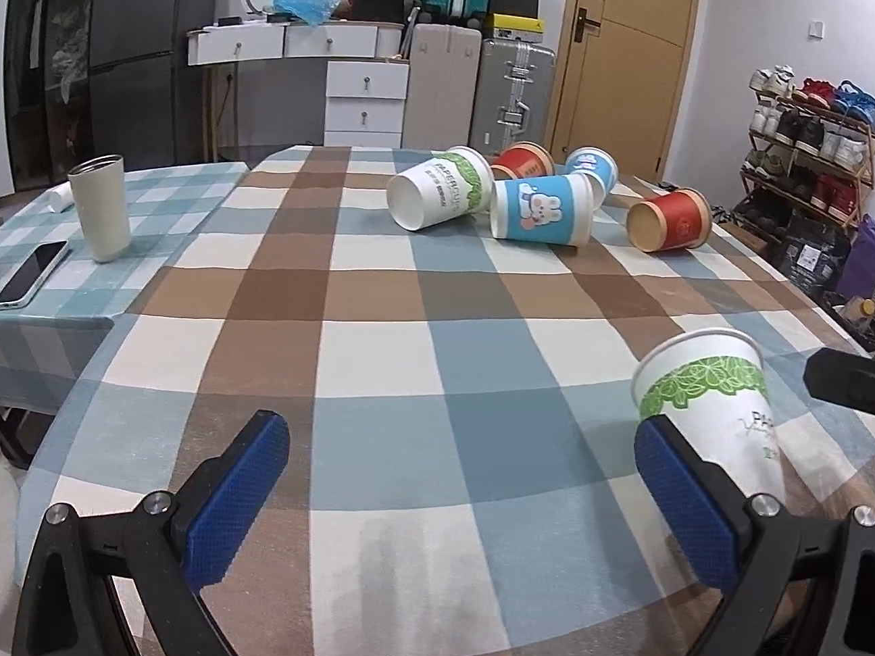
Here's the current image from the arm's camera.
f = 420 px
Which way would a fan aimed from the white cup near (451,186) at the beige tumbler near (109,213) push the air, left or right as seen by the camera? Left
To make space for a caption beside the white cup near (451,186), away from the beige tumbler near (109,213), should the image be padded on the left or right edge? Right
